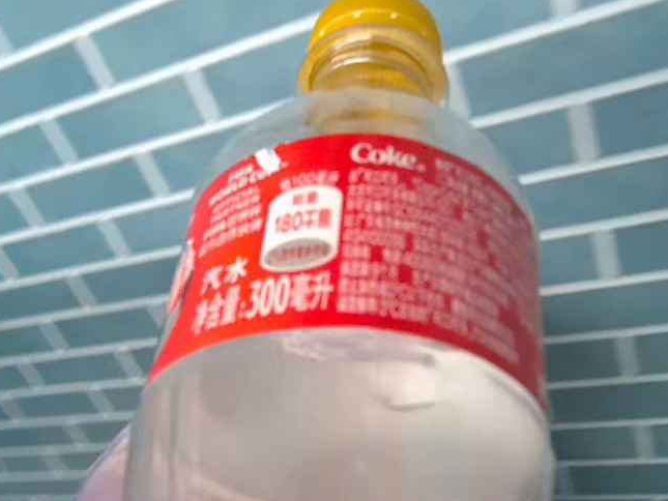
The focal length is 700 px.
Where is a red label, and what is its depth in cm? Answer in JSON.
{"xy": [369, 232], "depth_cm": 9.8}
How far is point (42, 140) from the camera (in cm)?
51.2
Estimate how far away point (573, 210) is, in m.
0.43
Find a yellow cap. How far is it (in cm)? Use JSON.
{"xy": [376, 37], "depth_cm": 14.8}
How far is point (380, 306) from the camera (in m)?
0.09
